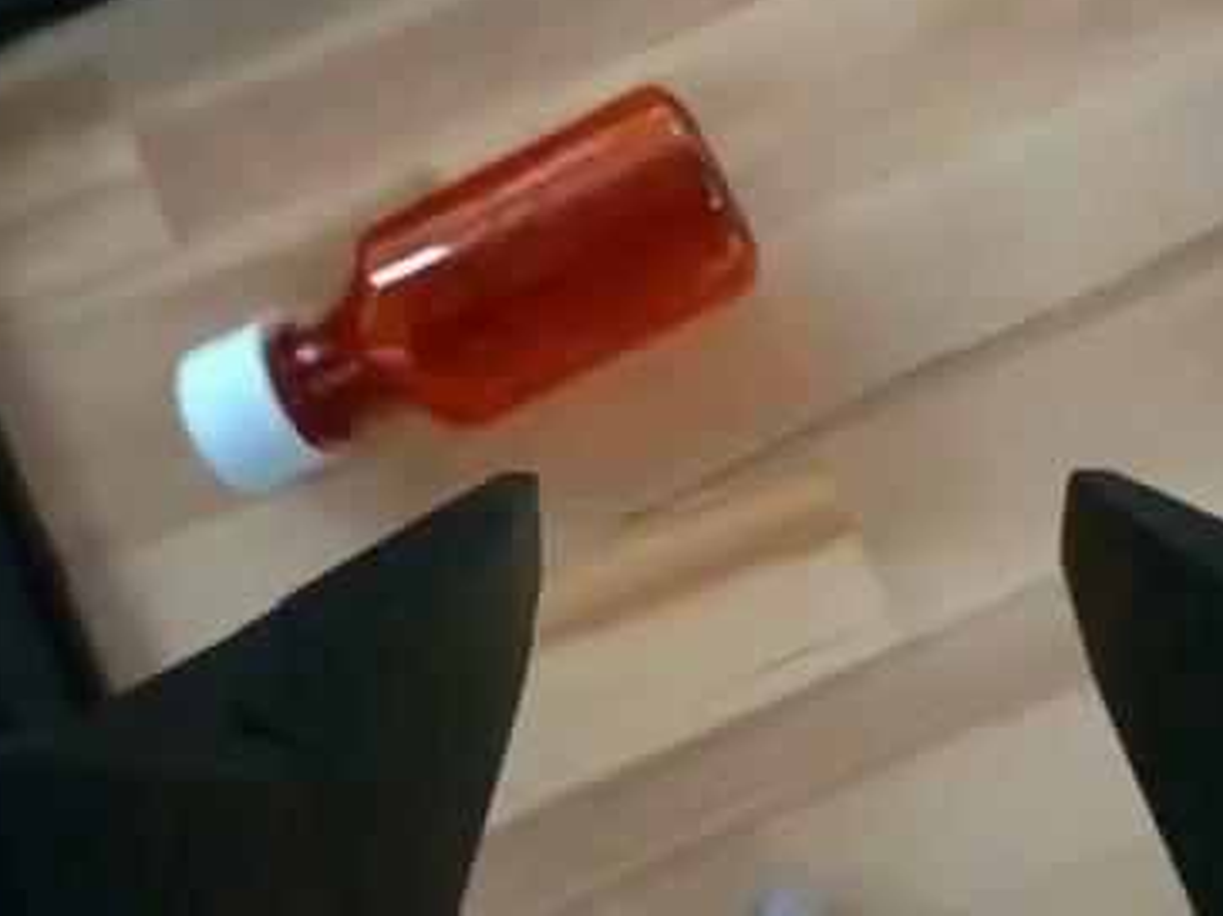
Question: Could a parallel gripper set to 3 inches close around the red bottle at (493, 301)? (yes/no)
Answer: Yes.

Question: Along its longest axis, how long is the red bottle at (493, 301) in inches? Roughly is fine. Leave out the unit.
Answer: 4

